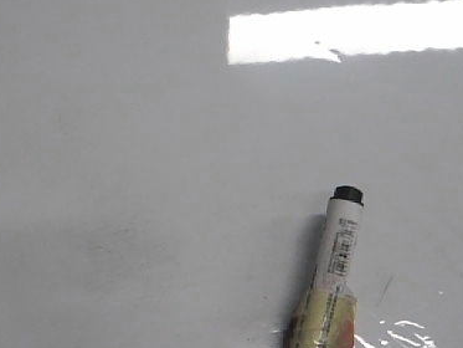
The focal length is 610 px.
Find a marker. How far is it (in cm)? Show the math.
Pixel: (323, 323)
Edges: (298, 307), (354, 319)
Apparent size = sqrt((354 - 298)^2 + (319 - 307)^2) = 57 px
Real size: about 2.6 cm
Distance = focal length * real size / apparent size = 610 * 2.6 / 57 = 27.8 cm
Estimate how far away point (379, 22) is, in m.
0.301
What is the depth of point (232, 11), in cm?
29.7
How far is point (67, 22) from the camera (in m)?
0.291
